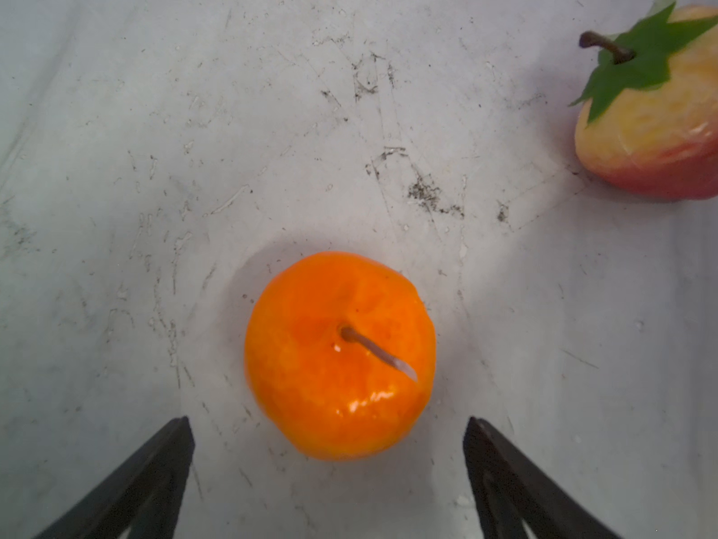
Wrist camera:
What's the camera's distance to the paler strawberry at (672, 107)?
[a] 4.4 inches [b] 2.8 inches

[a]

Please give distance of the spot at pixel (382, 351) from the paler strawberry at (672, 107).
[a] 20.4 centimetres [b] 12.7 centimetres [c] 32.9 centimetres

[b]

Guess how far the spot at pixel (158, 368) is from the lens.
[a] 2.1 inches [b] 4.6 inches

[b]

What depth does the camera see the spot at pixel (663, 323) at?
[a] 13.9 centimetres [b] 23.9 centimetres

[a]

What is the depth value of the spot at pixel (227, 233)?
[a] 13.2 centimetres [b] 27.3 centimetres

[a]

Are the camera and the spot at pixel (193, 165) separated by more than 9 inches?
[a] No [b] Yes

[a]

